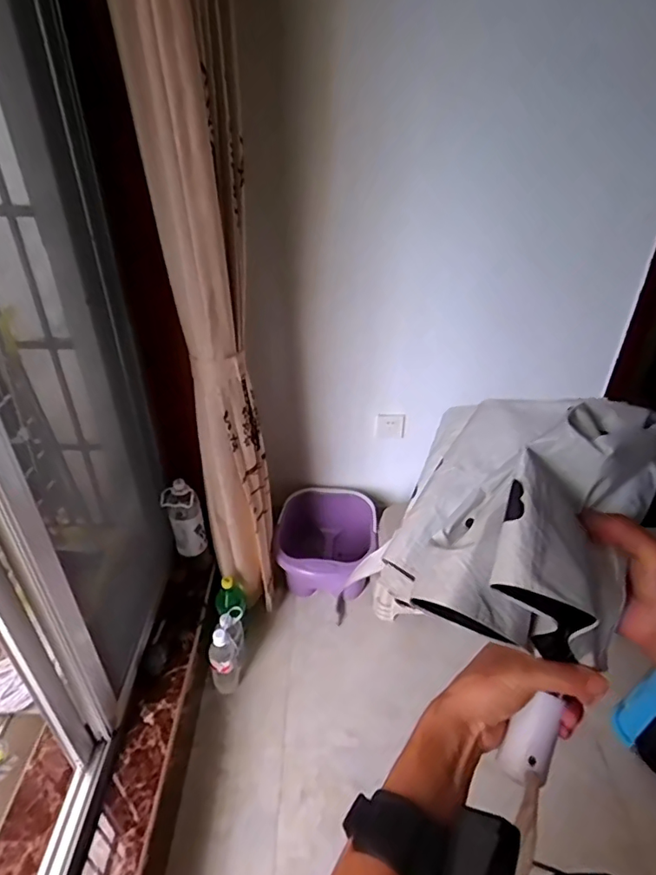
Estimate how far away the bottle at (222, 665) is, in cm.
139.6
